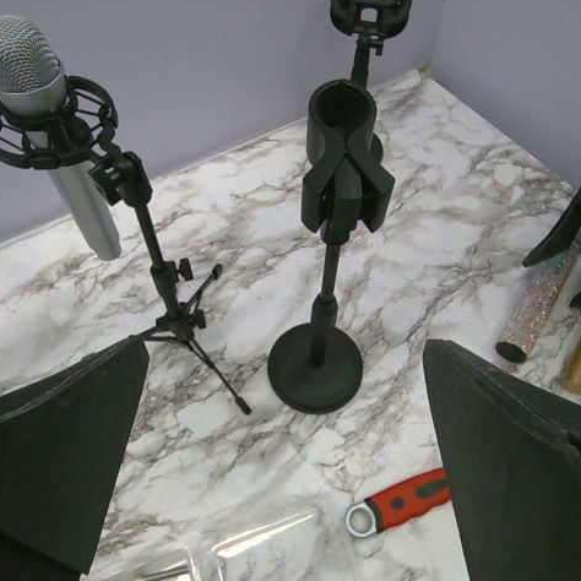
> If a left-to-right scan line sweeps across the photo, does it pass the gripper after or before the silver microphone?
After.
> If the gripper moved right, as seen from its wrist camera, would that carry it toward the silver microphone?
No.
